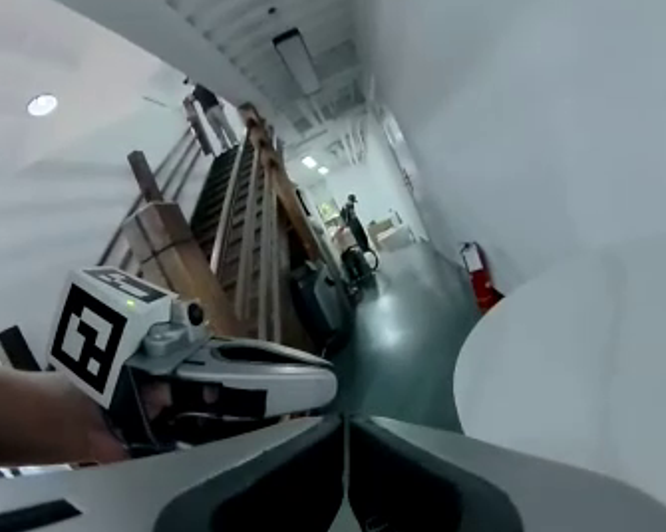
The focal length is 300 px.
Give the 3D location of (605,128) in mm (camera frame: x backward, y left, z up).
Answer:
(-498, -620, 322)

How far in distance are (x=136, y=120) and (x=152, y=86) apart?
3.322 feet

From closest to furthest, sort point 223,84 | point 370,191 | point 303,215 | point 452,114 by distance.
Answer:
point 452,114, point 223,84, point 303,215, point 370,191

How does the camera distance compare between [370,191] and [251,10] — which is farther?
[370,191]

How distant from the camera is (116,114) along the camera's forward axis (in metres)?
2.740

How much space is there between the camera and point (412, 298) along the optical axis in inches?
100.48

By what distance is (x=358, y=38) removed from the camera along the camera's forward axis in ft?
7.695

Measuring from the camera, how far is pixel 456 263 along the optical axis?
105.42 inches

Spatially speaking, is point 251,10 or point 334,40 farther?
point 334,40

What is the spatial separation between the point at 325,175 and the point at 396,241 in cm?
157.8

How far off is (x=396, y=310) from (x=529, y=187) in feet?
5.550

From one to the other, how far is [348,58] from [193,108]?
2.820 metres

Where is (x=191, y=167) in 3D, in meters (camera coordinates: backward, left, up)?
(-3.794, 1.932, 1.342)

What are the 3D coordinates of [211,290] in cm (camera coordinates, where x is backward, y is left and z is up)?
(-97.2, 40.9, -8.3)

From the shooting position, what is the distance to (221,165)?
13.152 ft

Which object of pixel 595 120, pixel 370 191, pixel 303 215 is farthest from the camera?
pixel 370 191

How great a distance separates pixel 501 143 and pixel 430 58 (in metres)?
0.624

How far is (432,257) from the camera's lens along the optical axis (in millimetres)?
3354

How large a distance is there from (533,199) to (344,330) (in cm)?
173.0

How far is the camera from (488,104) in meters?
0.982

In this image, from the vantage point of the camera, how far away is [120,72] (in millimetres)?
2968

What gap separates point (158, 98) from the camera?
3672 mm
